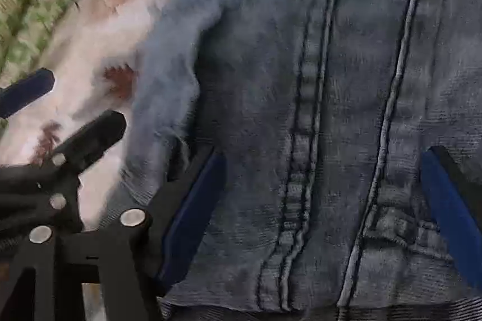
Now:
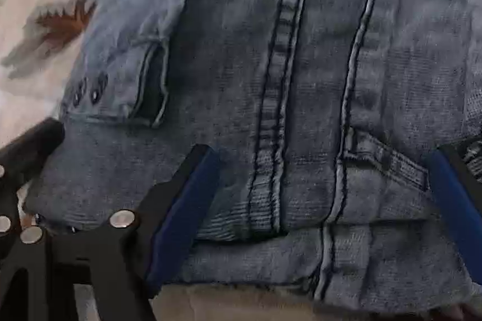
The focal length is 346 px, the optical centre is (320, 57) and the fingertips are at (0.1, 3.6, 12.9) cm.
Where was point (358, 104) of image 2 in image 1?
[387, 183]
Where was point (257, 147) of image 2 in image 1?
[280, 228]
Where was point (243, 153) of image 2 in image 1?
[266, 233]
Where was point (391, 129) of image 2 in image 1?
[421, 202]
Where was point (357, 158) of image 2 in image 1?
[376, 236]
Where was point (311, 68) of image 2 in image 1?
[337, 145]
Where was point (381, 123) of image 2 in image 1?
[411, 200]
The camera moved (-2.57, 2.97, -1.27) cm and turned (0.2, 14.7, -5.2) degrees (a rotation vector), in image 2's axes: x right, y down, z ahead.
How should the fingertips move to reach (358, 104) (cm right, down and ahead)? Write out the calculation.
Match in image 1: (387, 183)
Lens distortion: too large to triangulate
Estimated depth ≈ 12.7 cm
Right of the camera = (x − centre x) × depth / focal length = (358 − 320) × 12.7 / 346 = 1.4 cm
Down from the camera = (y − centre y) × depth / focal length = (104 − 57) × 12.7 / 346 = 1.7 cm
Offset = (right, down, depth) − fingertips = (1.4, 1.7, 12.7) − (0.1, 3.6, 12.9) = (1.3, -1.9, -0.2) cm
Is that point where the fingertips would close? no
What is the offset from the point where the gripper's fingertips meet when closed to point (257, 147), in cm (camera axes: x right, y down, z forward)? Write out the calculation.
Match in image 1: (280, 228)
Lens distortion: too large to triangulate
Estimated depth ≈ 11.4 cm
Right of the camera = (x − centre x) × depth / focal length = (257 − 320) × 11.4 / 346 = -2.1 cm
Down from the camera = (y − centre y) × depth / focal length = (147 − 57) × 11.4 / 346 = 3.0 cm
Offset = (right, down, depth) − fingertips = (-2.1, 3.0, 11.4) − (0.1, 3.6, 12.9) = (-2.2, -0.6, -1.5) cm
Is that point where the fingertips would close? maybe
